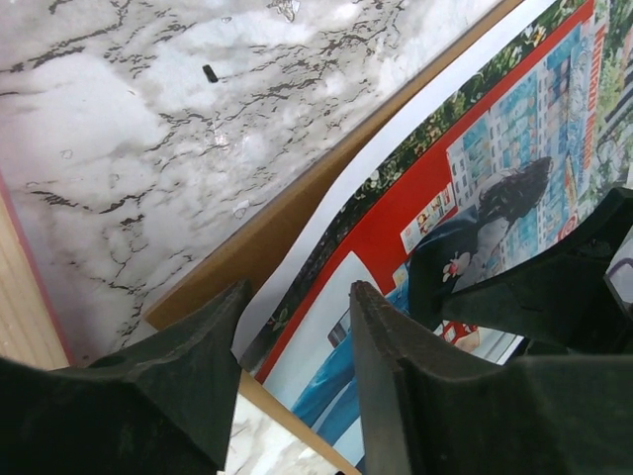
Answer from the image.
> What's the camera depth reading for point [366, 37] (centimetres)?
14.8
> For this image, determine the depth of point [67, 86]. Report lengths in centimetres.
9.8
> the camera and point [69, 440] less than 8.2 cm apart?
yes
> Which of point [324, 63] and point [575, 90] is the camera farther from?
point [575, 90]
